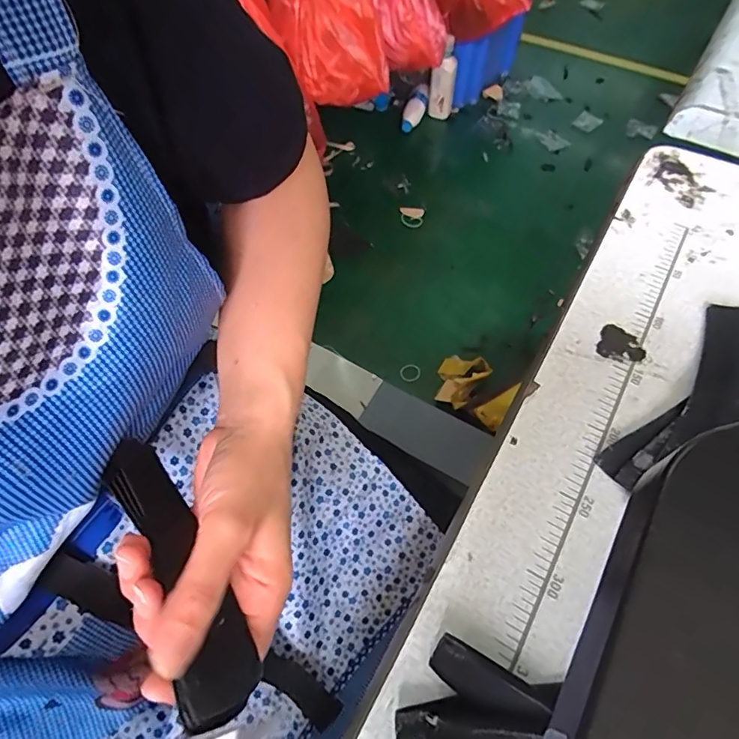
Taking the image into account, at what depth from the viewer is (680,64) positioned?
6.074 feet

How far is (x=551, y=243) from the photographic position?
1.437 meters

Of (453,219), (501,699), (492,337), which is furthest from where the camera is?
(453,219)

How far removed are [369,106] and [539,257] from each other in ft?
2.681

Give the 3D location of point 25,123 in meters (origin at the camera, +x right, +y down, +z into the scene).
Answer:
(-0.122, -0.087, 0.179)

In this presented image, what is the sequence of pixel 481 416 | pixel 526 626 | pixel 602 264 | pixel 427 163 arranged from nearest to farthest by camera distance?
pixel 526 626 < pixel 602 264 < pixel 481 416 < pixel 427 163

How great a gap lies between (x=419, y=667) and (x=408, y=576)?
188mm

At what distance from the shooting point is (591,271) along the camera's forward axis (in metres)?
0.379

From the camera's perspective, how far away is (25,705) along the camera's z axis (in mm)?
306

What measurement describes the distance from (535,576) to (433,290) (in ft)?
3.666

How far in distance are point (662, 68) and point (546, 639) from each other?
2.287 meters

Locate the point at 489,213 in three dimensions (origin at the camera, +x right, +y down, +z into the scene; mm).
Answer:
(364, -476, 1537)

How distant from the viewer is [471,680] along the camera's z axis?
244mm

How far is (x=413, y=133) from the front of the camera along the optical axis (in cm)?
169.9

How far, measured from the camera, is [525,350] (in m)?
1.190

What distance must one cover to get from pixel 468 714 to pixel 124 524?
0.229 meters

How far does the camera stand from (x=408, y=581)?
0.442 m

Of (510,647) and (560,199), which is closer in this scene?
(510,647)

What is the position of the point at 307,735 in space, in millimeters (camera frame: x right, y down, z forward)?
(-47, 276, 381)

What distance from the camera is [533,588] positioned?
10.74 inches

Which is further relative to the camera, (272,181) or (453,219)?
(453,219)

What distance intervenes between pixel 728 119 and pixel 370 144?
1270mm

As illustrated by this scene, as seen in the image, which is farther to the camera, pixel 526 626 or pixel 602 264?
pixel 602 264
